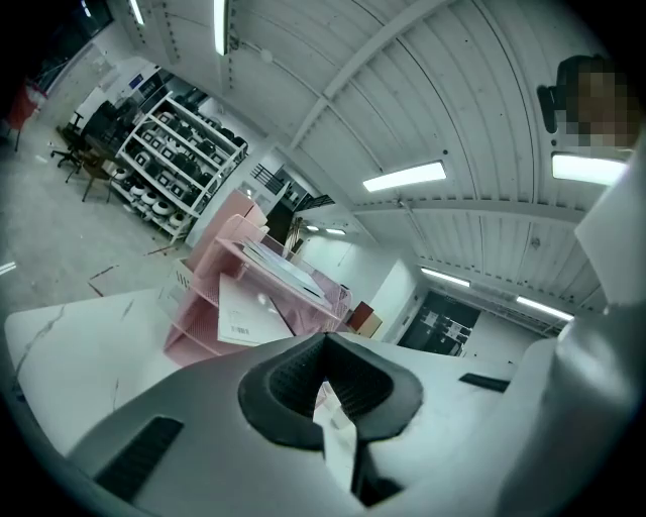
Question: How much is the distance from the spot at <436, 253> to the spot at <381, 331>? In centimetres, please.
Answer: ~244.5 cm

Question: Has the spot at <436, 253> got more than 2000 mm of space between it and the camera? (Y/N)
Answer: Y

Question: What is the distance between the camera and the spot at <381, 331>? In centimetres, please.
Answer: ~372.3 cm

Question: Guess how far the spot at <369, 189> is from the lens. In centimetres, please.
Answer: ~213.9 cm

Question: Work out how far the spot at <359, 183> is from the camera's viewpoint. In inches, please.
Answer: ~110.8 in

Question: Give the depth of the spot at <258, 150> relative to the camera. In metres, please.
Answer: ~2.469 m

